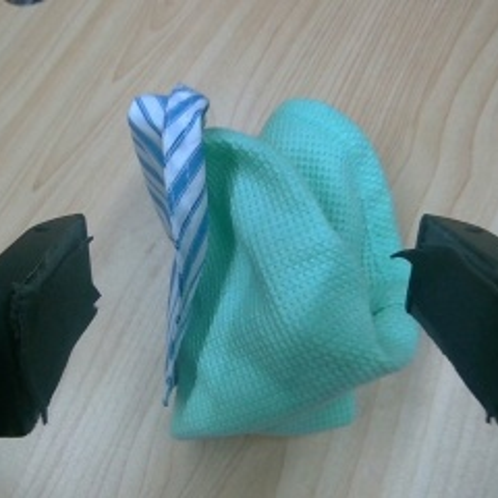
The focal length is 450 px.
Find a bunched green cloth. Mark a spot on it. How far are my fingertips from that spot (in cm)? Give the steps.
Where the fingertips would meet: pixel (258, 257), depth ≈ 11.2 cm
Bunched green cloth: pixel (297, 301), depth ≈ 13.2 cm
Ahead = object depth - fingertip depth = 13.2 - 11.2 = 2.0 cm
Right of the fingertips ≈ 1.3 cm
Down from the fingertips ≈ 1.3 cm
Straight-line distance = √(ahead² + right² + down²) = √(2.0² + 1.3² + 1.3²) = 2.7 cm
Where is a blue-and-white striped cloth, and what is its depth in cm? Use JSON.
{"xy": [179, 175], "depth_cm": 13.6}
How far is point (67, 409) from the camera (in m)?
0.198
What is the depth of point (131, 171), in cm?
23.1
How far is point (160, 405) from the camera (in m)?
0.192
